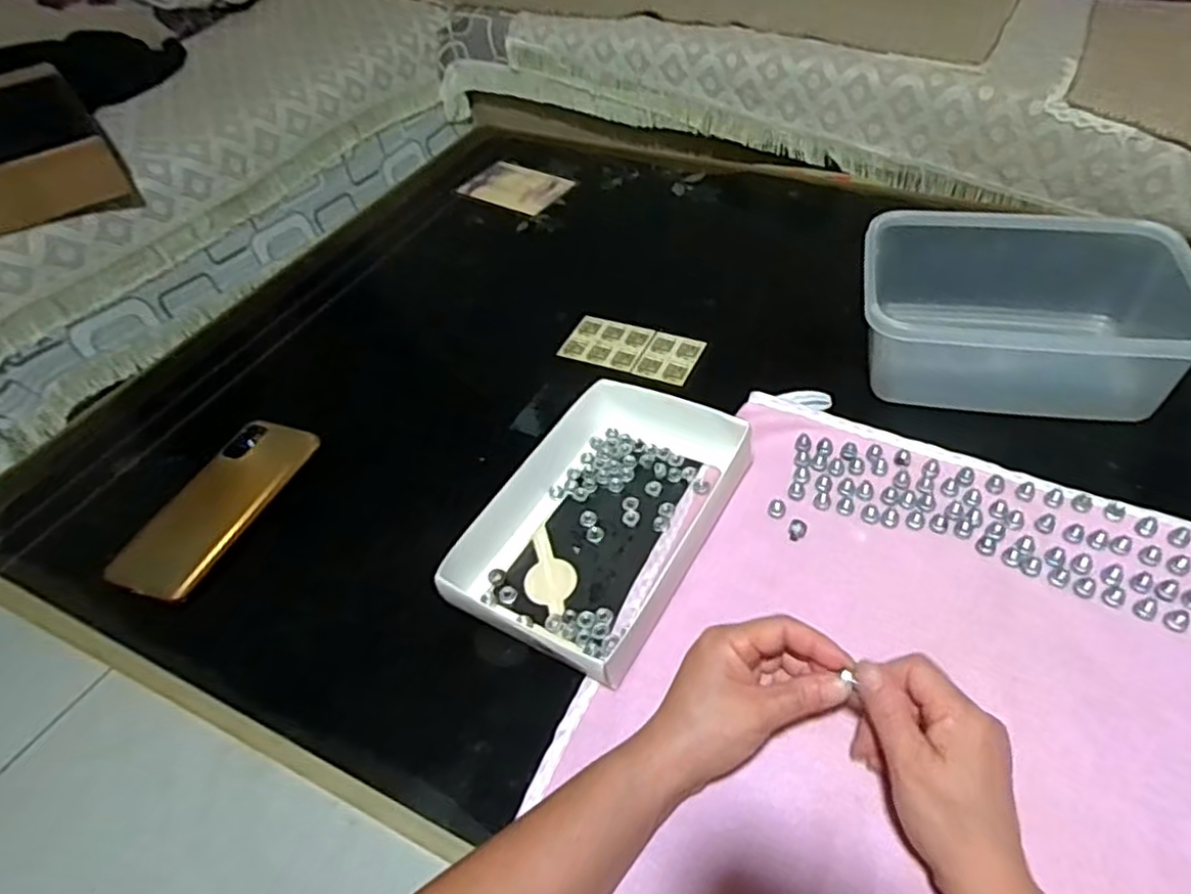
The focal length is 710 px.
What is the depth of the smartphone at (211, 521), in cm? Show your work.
Opposite edges: (291, 427), (134, 593)
Physical size parallel to the image plane ≈ 17.4 cm
Apparent size = √((291 − 134)² + (593 − 427)²) = 228 px
Depth = focal length × physical size / apparent size = 710 × 17.4 / 228 = 54.2 cm
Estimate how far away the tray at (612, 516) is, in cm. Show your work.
Opposite edges: (664, 392), (519, 641)
Physical size parallel to the image plane ≈ 20.6 cm
Apparent size = √((664 − 519)² + (641 − 392)²) = 288 px
Depth = focal length × physical size / apparent size = 710 × 20.6 / 288 = 50.8 cm
